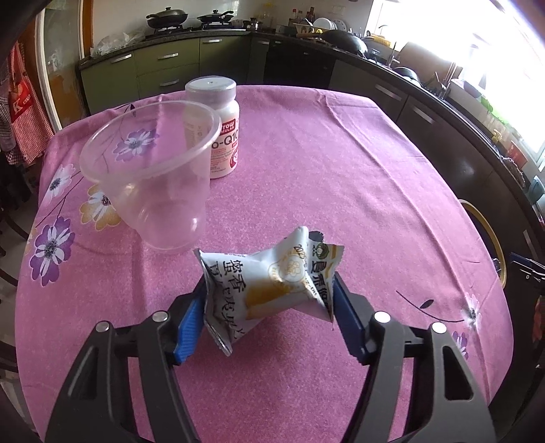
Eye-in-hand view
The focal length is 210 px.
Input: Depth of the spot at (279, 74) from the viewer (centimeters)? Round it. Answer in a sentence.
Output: From the lens, the spot at (279, 74) is about 108 cm away.
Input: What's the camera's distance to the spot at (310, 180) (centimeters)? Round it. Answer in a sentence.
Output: From where the picture was taken, the spot at (310, 180) is about 20 cm away.
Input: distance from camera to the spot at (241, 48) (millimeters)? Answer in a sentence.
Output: In camera coordinates, the spot at (241, 48) has a depth of 1163 mm.
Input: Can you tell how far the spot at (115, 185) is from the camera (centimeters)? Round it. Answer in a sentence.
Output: The spot at (115, 185) sits 7 cm from the camera.
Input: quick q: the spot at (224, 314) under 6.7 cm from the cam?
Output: no
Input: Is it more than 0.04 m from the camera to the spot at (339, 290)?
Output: yes
